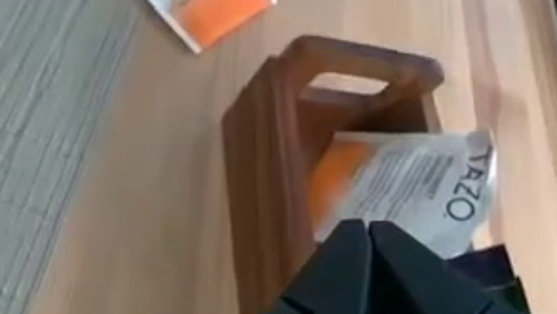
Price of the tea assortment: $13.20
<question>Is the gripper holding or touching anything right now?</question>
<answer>Possibly the Tazo packet, but it's unclear</answer>
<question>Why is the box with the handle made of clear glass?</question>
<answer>The box with the handle isn't clear glass; it looks like brown wood.</answer>
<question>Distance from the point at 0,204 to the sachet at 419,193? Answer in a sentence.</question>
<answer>The sachet at 419,193 and the point at 0,204 are 14.8 centimeters apart.</answer>
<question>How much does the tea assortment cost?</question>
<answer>The tea assortment costs $13.20.</answer>
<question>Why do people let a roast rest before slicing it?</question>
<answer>Resting helps the meat hold on to its juices when it's cut.</answer>
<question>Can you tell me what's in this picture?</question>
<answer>A brown wooden box with a cut-out handle sits on a light wood surface with a white and orange Tazo packet in it, a similar packet lies nearby, and dark gripper fingers reach in from the bottom edge.</answer>
